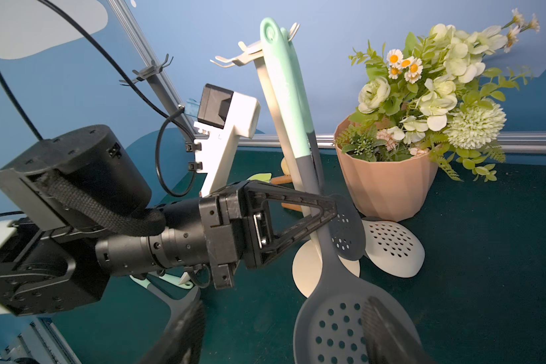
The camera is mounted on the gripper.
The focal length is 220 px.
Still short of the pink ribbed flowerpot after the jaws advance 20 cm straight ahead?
Yep
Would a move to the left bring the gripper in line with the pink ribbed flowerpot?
Nope
